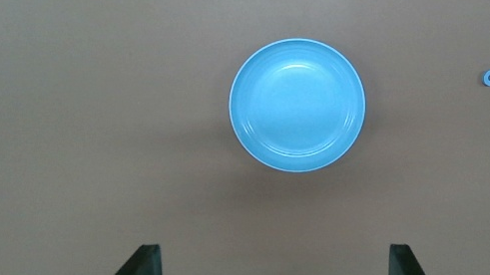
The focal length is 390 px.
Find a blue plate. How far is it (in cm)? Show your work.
Pixel: (295, 102)
Edge pixels: (230, 105), (364, 105)
Span in the image = 364 − 230 = 134 px
Real span ≈ 19.6 cm
Distance = focal length × real span ÷ span in the image = 390 × 19.6 ÷ 134 = 57.0 cm
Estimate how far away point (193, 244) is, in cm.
61.8
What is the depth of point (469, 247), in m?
0.635
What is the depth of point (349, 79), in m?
0.567
